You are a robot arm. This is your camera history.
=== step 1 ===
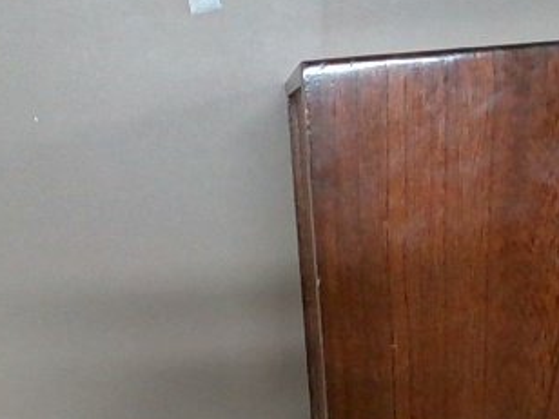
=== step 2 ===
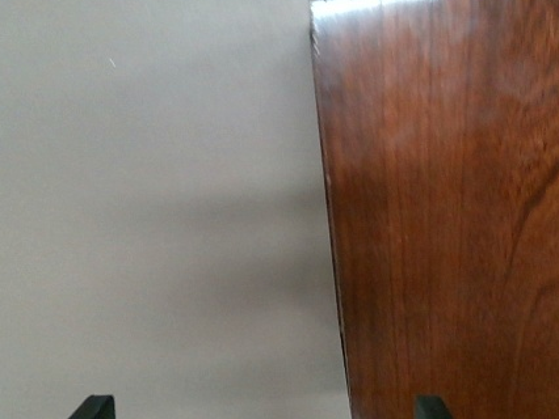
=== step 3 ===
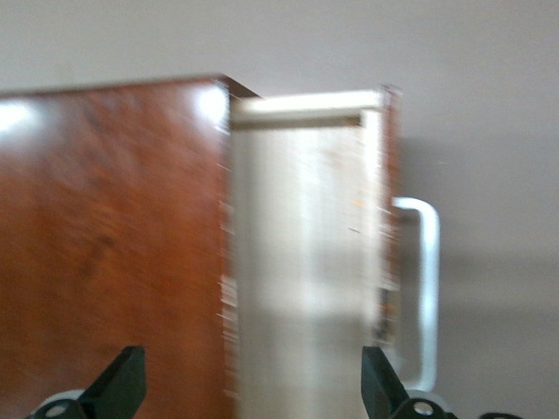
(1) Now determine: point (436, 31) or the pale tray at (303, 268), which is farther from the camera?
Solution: Point (436, 31).
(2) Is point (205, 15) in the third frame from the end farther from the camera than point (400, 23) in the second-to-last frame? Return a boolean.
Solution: True
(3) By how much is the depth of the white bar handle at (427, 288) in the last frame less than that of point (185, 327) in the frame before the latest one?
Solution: 16.6cm.
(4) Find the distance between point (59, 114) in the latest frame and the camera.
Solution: 28.3cm.
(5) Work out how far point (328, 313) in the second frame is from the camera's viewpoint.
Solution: 58.4cm.
